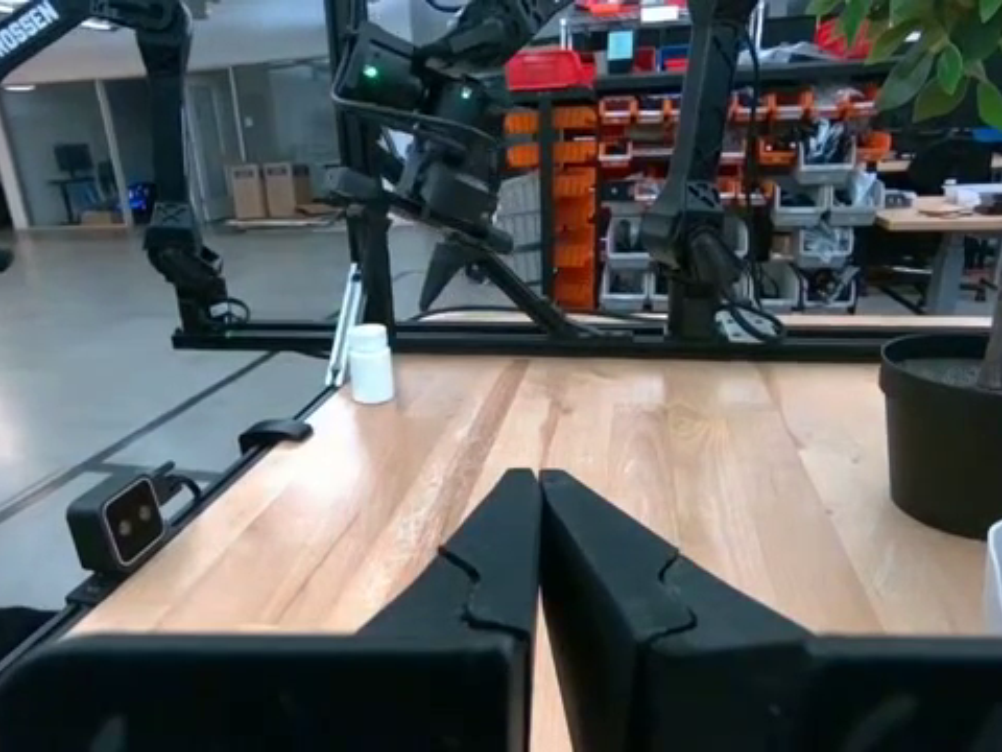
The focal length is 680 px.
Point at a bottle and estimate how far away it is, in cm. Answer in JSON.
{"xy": [368, 341], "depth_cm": 62.5}
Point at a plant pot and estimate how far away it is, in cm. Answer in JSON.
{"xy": [990, 448], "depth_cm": 36.2}
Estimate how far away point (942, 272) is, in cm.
210.3
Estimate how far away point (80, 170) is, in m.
4.586
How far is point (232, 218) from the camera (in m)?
4.694
